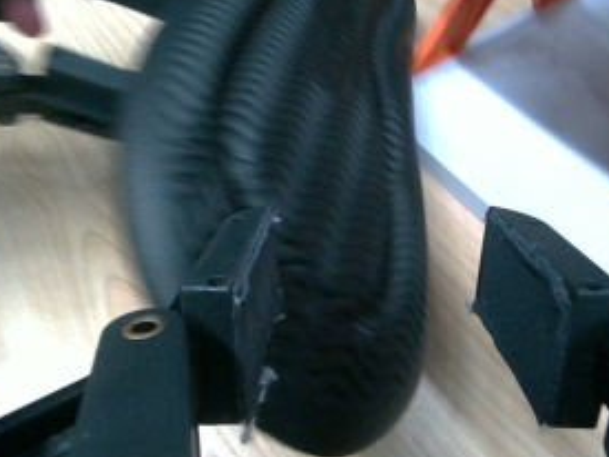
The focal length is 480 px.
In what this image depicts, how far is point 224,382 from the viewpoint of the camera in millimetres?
71

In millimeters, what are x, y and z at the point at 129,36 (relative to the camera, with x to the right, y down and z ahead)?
(-112, -124, 315)

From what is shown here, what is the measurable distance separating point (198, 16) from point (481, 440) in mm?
167

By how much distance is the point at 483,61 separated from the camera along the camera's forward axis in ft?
0.894

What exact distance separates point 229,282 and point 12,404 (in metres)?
0.165

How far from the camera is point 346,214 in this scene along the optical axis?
0.128m

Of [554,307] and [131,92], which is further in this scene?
[131,92]

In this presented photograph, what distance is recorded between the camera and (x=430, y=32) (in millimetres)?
253

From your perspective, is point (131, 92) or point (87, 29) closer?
point (131, 92)

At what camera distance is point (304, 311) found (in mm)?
99

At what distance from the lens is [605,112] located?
9.74 inches

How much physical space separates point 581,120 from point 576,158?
1.12 inches

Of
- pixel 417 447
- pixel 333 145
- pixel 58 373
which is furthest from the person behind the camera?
pixel 58 373

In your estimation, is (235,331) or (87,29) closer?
(235,331)

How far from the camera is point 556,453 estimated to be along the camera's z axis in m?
0.167

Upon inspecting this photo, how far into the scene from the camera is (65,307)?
209 millimetres

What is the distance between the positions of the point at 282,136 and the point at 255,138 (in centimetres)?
1.0

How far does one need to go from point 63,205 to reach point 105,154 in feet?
0.117

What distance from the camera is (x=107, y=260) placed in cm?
22.1

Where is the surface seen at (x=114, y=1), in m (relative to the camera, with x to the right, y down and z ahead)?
(-0.074, -0.088, 0.190)

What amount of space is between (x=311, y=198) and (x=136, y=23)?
26.6 cm

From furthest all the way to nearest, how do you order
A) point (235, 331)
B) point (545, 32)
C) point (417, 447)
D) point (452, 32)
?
point (545, 32) > point (452, 32) > point (417, 447) > point (235, 331)

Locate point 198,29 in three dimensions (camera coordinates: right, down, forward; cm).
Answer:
(-2.6, -4.9, 11.9)
